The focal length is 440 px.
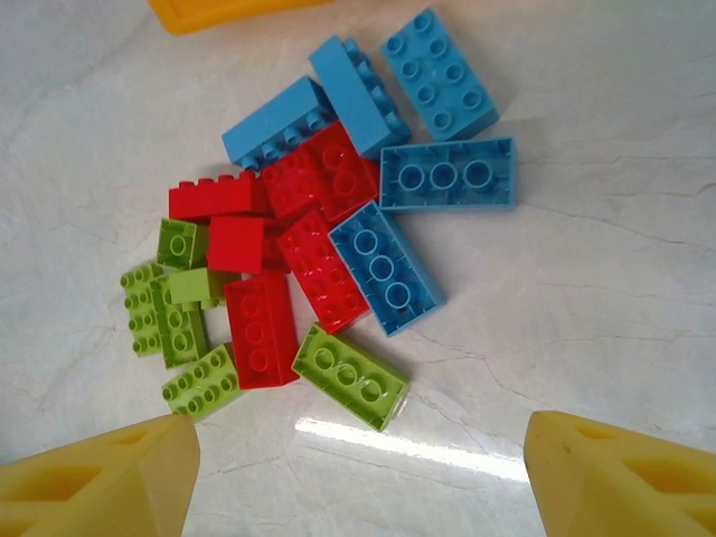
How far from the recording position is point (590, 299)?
0.203m

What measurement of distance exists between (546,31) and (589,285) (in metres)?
0.124

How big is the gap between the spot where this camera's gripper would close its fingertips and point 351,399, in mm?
156

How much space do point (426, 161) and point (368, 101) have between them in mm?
41

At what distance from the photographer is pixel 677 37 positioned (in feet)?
0.621

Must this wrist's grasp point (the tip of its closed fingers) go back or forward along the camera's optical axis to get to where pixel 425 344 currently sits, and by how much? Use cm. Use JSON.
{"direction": "forward", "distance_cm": 14.4}

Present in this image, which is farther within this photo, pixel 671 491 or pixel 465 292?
pixel 465 292

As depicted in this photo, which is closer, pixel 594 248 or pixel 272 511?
pixel 594 248

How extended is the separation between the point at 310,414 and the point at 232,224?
4.84 inches

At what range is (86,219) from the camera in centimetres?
35.5

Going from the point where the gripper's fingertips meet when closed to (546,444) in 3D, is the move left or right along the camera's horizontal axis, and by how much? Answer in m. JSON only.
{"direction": "right", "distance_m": 0.036}

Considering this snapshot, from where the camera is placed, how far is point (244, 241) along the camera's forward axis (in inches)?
9.79

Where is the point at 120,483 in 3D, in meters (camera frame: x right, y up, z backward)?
(-0.035, -0.032, -0.065)

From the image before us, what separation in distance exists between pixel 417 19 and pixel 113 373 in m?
0.325

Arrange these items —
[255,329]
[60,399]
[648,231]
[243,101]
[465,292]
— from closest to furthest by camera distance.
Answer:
[648,231], [465,292], [255,329], [243,101], [60,399]

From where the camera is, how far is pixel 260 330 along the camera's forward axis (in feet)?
0.850

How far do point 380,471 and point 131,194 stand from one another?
0.266 m

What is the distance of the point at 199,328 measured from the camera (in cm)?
29.4

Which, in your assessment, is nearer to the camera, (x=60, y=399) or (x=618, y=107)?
(x=618, y=107)

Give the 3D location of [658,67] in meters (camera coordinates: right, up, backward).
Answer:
(0.135, 0.089, -0.192)

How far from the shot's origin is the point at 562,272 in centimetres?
20.8

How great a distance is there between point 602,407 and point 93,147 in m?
0.393

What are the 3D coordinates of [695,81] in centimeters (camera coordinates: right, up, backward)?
(14.7, 8.1, -18.7)

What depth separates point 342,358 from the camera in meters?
0.248

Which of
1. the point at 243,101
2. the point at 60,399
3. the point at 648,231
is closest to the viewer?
the point at 648,231

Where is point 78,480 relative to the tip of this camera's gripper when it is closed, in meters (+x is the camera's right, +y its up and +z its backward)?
(-0.046, 0.001, 0.022)

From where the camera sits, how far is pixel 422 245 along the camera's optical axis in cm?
23.7
